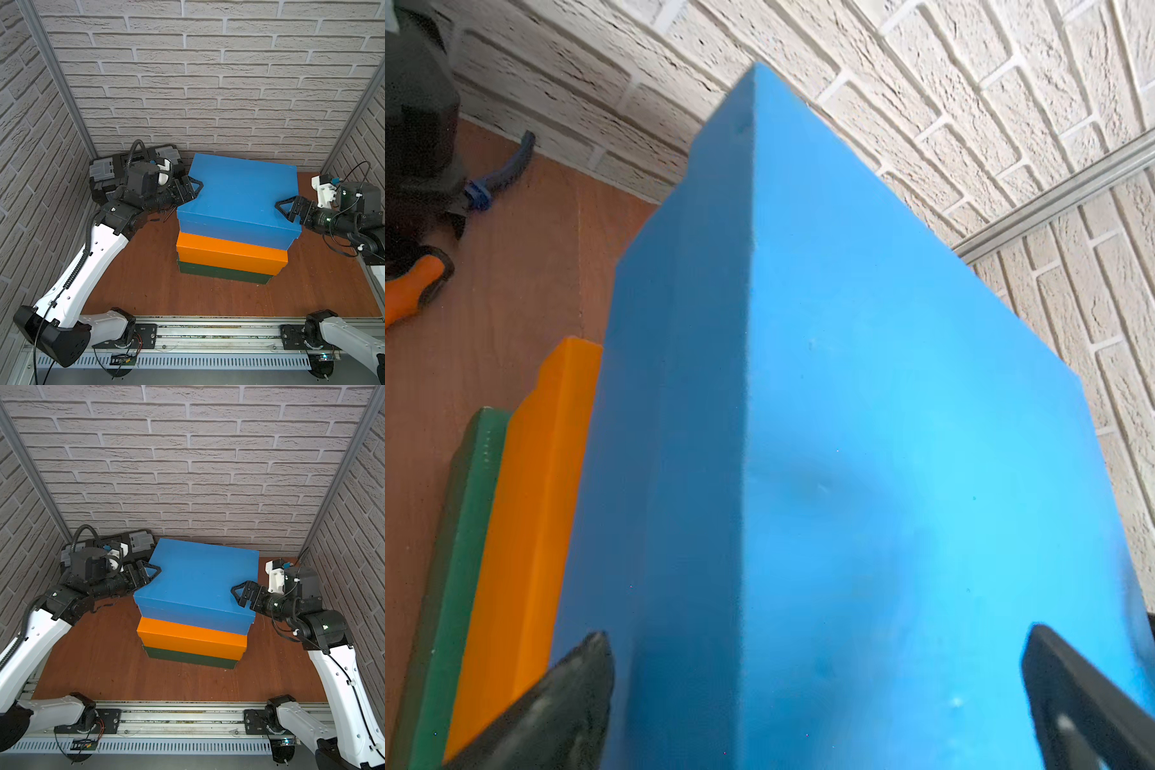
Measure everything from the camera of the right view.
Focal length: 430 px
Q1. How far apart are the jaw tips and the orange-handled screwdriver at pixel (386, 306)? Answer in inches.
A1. 15.6

